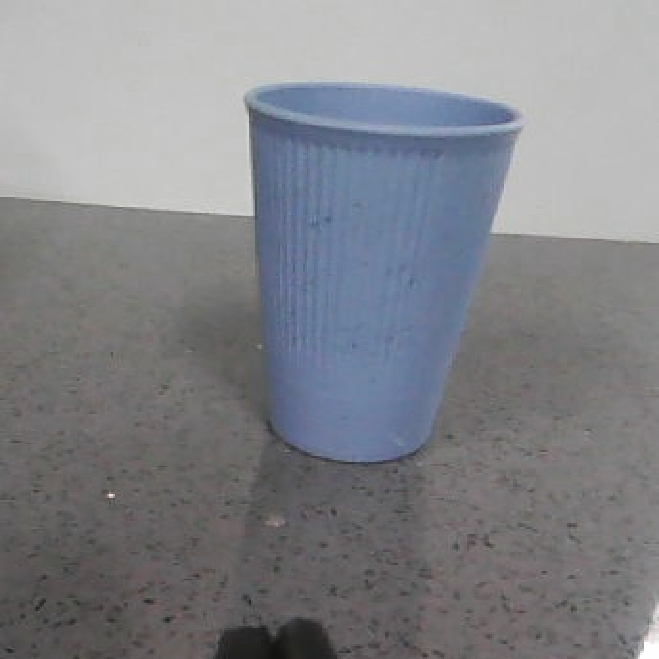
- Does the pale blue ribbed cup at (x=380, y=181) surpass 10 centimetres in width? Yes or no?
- No
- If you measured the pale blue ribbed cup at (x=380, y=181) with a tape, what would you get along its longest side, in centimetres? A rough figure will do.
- Approximately 12 centimetres
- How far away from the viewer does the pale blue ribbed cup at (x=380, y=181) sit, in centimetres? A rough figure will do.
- Approximately 25 centimetres
